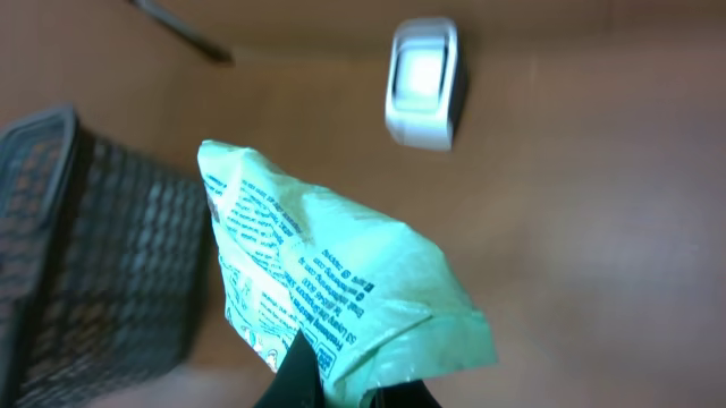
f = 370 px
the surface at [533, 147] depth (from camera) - 438 millimetres
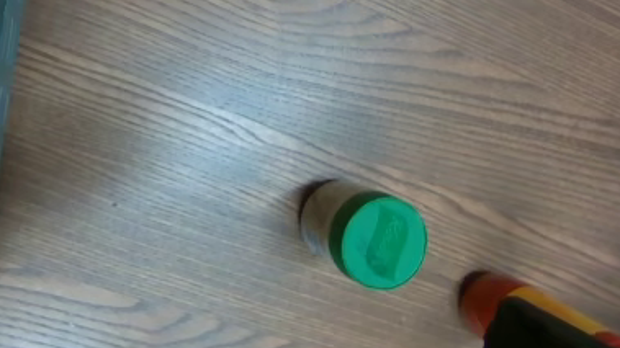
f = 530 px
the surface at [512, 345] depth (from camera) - 96 millimetres
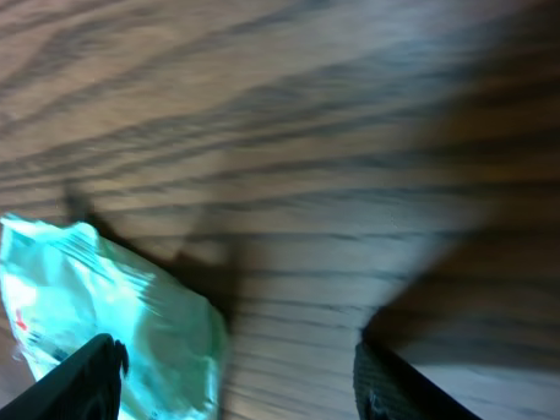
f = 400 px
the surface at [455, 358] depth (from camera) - 90 millimetres
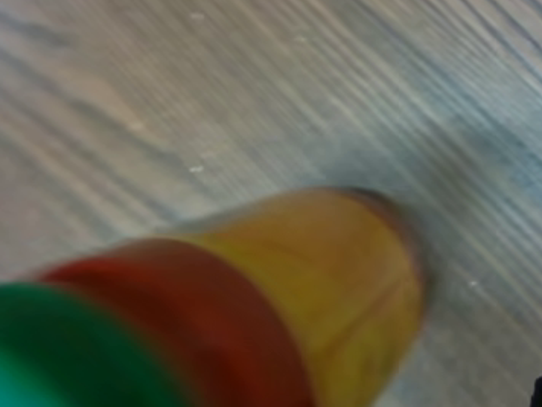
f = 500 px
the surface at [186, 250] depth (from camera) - 101 millimetres
